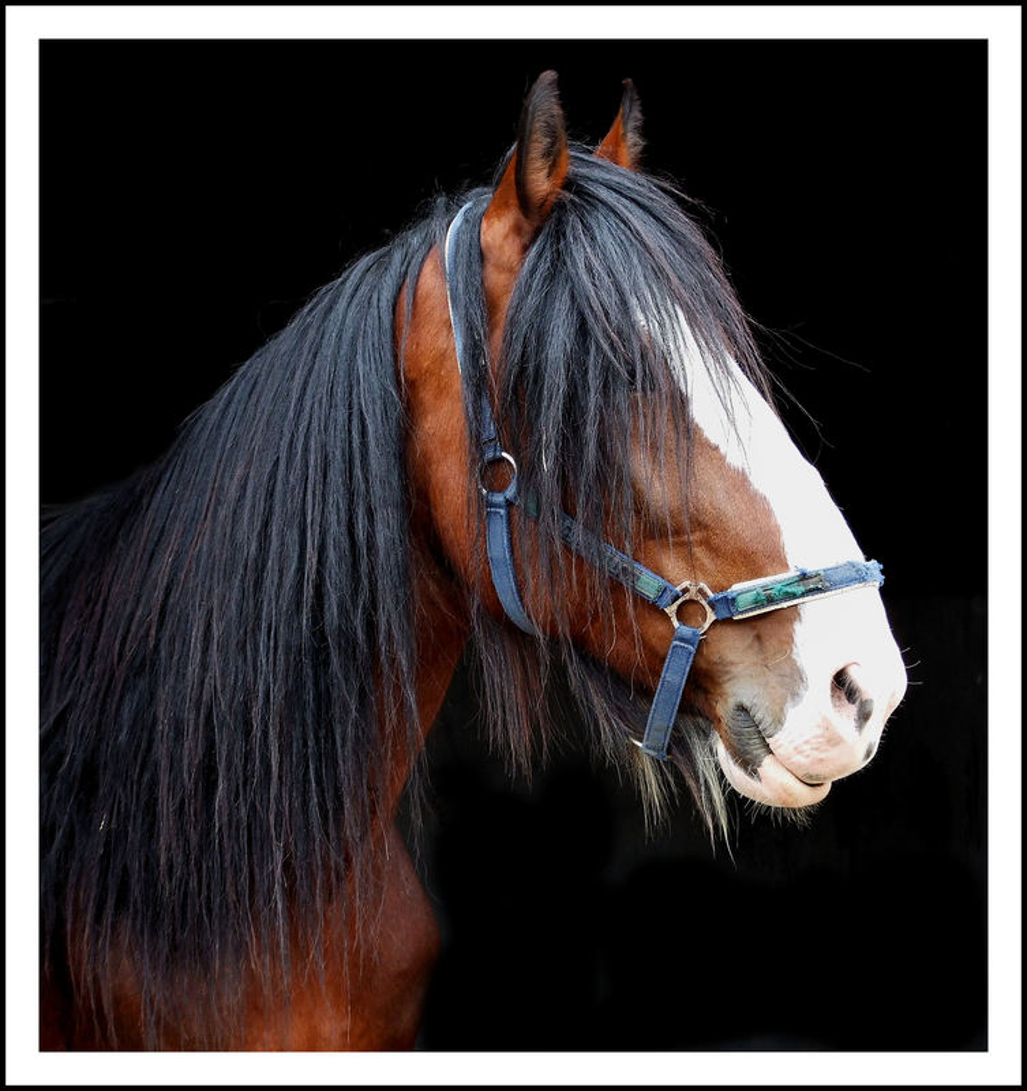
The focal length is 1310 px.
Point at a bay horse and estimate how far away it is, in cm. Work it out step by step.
Position in the image: (396, 557)
Opposite edges: (41, 979), (737, 304)
Size in the image = sqrt((737 - 41)**2 + (979 - 304)**2) = 970 px
Physical size ~ 97.0 cm
Distance from the camera = focal length * physical size / size in the image = 1310 * 97.0 / 970 = 131.0 cm
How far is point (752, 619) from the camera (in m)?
1.232
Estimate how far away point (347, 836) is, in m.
1.339
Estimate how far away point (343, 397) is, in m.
1.315
